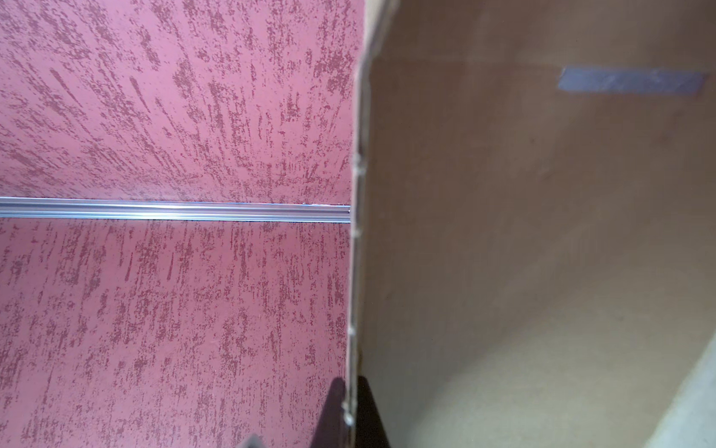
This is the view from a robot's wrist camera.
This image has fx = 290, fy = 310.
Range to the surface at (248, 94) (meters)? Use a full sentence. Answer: The distance from the camera to the surface at (248, 94) is 0.42m.
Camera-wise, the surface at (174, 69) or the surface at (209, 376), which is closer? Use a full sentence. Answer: In the depth comparison of the surface at (174, 69) and the surface at (209, 376), the closer one is the surface at (174, 69).
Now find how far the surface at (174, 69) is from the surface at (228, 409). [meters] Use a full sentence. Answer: The straight-line distance between the surface at (228, 409) and the surface at (174, 69) is 0.61m.
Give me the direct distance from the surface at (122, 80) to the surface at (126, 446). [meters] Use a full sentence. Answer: Between the surface at (122, 80) and the surface at (126, 446), the distance is 0.63m.
